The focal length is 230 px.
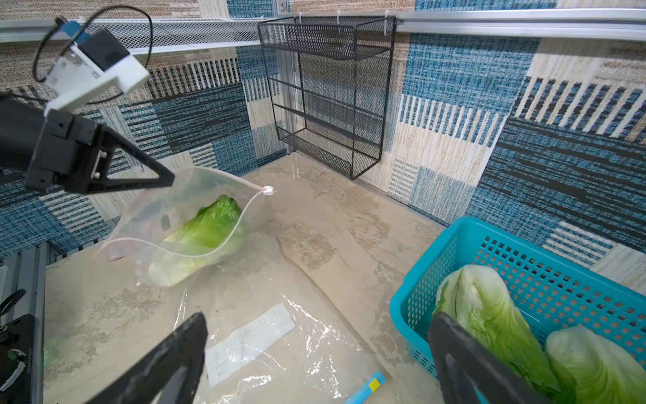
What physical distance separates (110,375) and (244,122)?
2.149 ft

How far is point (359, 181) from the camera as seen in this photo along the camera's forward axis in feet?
2.338

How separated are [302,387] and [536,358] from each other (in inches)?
11.51

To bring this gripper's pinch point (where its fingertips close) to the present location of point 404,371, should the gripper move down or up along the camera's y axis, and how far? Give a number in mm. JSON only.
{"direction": "down", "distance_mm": 185}

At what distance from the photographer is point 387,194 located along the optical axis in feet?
2.235

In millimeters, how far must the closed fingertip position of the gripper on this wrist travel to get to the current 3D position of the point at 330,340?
317

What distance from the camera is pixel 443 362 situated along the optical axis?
84 millimetres

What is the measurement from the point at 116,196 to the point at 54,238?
0.153m

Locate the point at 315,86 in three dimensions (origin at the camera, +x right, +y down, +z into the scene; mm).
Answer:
(-11, -332, 714)

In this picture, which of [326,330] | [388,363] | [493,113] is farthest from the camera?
[493,113]

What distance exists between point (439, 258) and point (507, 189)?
226 millimetres

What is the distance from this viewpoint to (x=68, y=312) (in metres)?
0.415

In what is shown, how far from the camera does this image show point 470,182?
1.645ft

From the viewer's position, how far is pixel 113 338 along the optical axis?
38.1 centimetres

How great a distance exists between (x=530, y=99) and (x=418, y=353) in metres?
0.423

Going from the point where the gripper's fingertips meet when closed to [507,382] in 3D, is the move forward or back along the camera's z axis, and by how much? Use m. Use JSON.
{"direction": "back", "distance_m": 0.034}

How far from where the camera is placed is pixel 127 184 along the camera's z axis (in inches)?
9.86

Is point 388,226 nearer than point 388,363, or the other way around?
point 388,363

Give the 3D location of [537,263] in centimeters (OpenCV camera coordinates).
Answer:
(34.7, 9.4, 36.0)

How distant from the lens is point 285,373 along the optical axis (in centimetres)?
33.5

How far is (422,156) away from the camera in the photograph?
563mm

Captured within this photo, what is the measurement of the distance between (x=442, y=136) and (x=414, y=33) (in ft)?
0.675

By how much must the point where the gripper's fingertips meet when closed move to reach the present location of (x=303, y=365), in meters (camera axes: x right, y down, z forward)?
(-0.024, 0.182, 0.248)

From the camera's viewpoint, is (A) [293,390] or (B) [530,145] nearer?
(A) [293,390]

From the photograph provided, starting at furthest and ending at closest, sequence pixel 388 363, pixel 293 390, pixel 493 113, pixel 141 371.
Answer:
1. pixel 493 113
2. pixel 388 363
3. pixel 293 390
4. pixel 141 371

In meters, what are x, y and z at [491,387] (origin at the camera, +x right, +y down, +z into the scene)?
(0.048, 0.049, 0.063)
